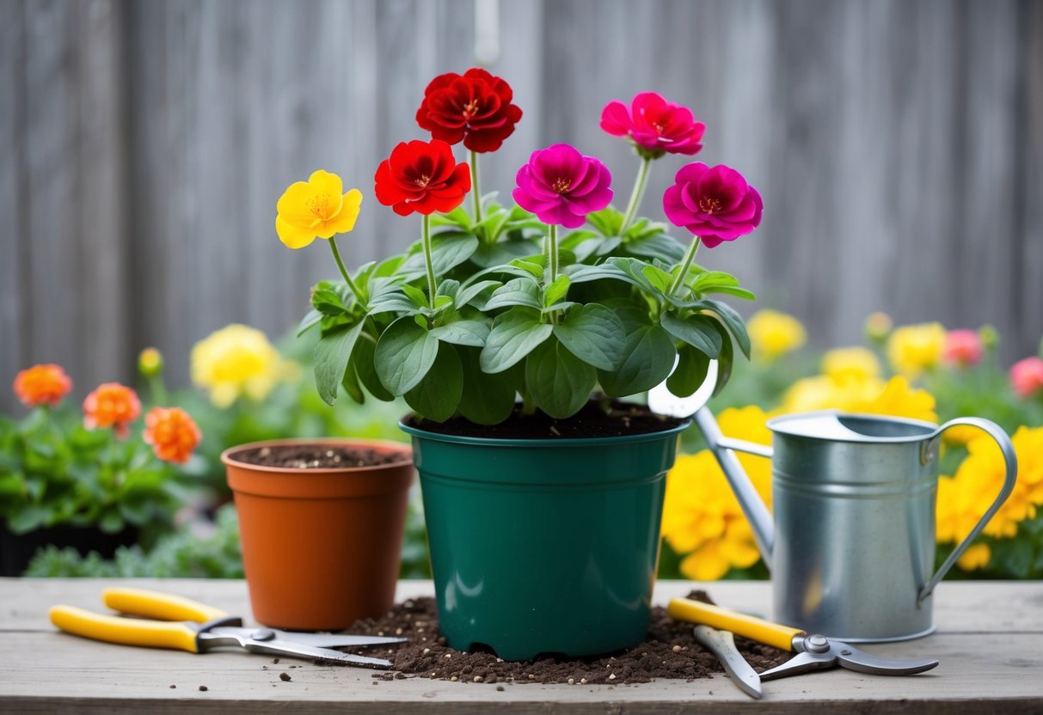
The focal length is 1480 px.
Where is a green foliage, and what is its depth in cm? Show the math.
Pixel: (524, 316)
Endpoints: (304, 328), (752, 297)
Apparent size = √((752 − 304)² + (328 − 297)²) = 449 px
Actual size ≈ 25.8 cm
Depth = focal length × actual size / apparent size = 1480 × 25.8 / 449 = 85.0 cm
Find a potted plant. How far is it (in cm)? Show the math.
Pixel: (530, 357)
Endpoints: (496, 77), (551, 648)
Apparent size = √((551 − 496)² + (648 − 77)²) = 574 px
Actual size ≈ 33.6 cm
Depth = focal length × actual size / apparent size = 1480 × 33.6 / 574 = 86.6 cm
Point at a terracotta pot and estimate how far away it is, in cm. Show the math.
Pixel: (322, 534)
Endpoints: (297, 628), (348, 439)
Apparent size = √((348 − 297)² + (628 − 439)²) = 196 px
Actual size ≈ 12.7 cm
Depth = focal length × actual size / apparent size = 1480 × 12.7 / 196 = 95.9 cm
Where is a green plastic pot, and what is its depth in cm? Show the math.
Pixel: (543, 538)
Endpoints: (429, 536), (659, 542)
Apparent size = √((659 − 429)² + (542 − 536)²) = 230 px
Actual size ≈ 13.6 cm
Depth = focal length × actual size / apparent size = 1480 × 13.6 / 230 = 87.5 cm
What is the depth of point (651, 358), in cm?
82.5
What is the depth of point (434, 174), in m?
0.83
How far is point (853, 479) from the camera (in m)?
0.90
